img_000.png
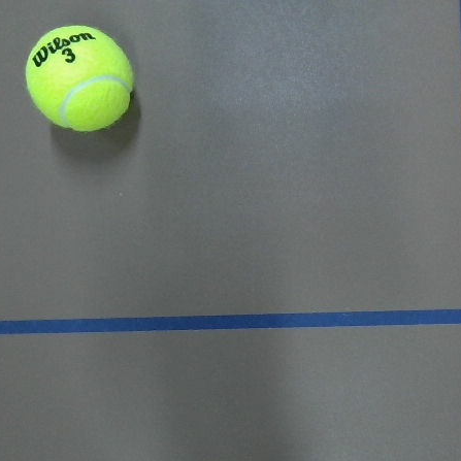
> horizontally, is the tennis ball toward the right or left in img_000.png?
left
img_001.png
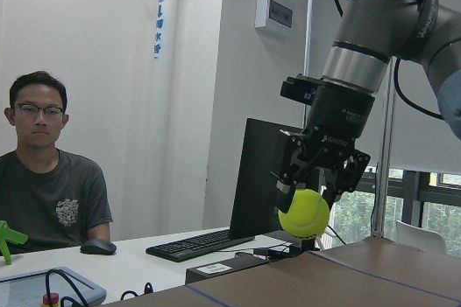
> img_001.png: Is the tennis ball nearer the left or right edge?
right
